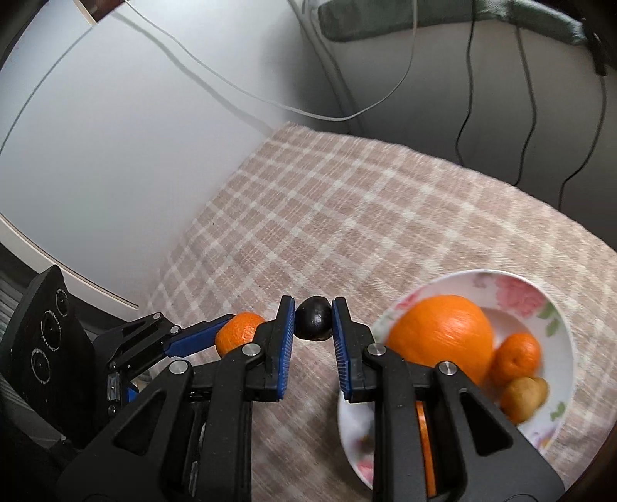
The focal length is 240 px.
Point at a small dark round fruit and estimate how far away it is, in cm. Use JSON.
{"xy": [313, 317], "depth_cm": 11.5}
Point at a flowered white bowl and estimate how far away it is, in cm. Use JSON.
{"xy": [501, 285], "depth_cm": 12.6}
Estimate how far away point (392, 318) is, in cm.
15.1
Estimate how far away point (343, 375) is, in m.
0.074
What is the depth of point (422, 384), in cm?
6.4
